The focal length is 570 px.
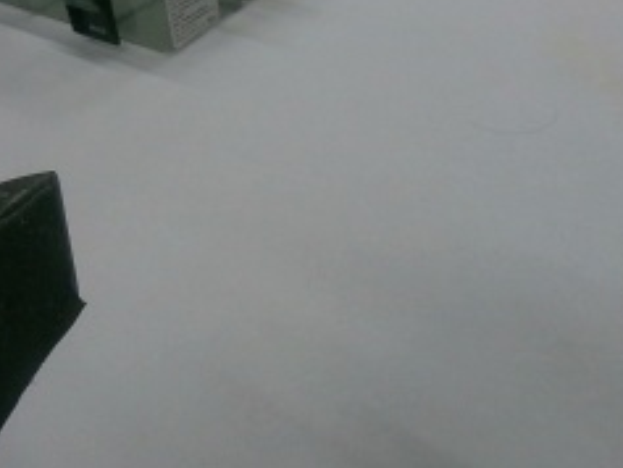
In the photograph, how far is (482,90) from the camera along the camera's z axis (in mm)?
240

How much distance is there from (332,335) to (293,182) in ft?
0.211

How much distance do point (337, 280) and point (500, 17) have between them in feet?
0.617

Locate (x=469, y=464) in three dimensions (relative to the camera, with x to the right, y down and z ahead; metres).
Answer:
(0.037, 0.054, 0.135)

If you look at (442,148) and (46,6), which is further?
(46,6)

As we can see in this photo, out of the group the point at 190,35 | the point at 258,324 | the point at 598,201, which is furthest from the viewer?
the point at 190,35

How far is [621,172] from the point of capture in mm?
202

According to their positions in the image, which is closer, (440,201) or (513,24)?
(440,201)

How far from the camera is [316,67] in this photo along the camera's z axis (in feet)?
0.839

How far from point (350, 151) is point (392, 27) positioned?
10.0cm

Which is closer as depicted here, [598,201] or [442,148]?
[598,201]

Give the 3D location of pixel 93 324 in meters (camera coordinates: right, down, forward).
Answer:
(-0.062, 0.026, 0.165)

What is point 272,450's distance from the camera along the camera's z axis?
5.47 inches

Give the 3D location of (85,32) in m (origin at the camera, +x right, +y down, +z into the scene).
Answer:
(-0.106, -0.095, 0.265)

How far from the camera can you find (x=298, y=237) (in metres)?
0.186

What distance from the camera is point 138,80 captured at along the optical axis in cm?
25.2

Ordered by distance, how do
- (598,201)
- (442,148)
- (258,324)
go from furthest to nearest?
(442,148)
(598,201)
(258,324)

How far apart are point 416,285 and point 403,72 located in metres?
0.119

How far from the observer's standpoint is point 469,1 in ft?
0.969

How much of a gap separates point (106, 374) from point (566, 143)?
0.177 m

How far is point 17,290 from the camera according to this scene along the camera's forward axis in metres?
0.071

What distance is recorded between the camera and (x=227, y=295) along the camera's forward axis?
17.1 centimetres

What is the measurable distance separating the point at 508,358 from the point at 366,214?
0.213 feet
